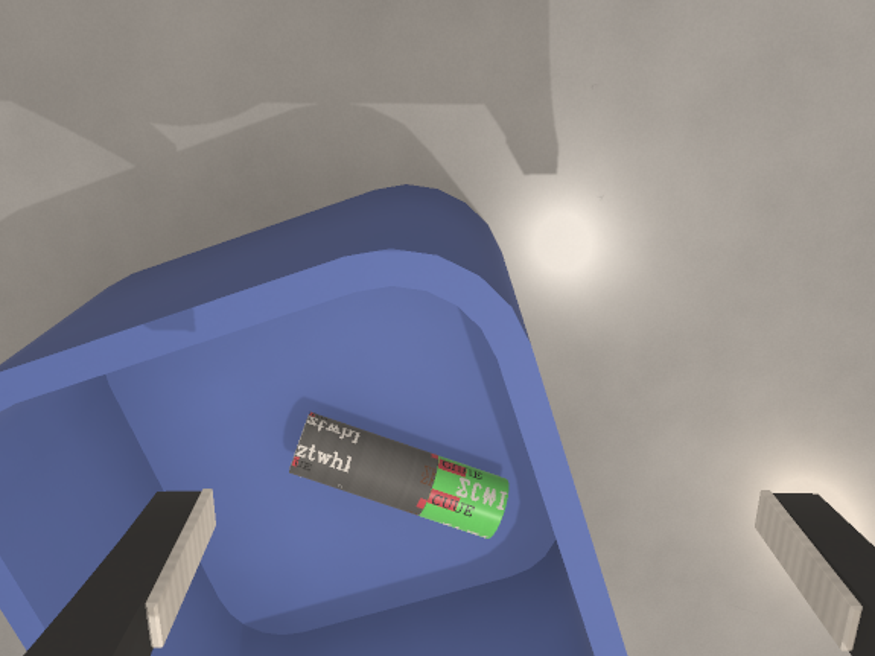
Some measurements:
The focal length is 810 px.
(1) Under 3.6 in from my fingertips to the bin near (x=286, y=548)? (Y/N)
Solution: N.
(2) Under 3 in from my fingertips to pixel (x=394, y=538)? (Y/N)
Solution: N.
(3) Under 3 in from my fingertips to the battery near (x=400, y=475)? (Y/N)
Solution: N.
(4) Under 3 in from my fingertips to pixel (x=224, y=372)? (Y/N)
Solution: N.
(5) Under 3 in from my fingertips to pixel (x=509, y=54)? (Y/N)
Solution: N.
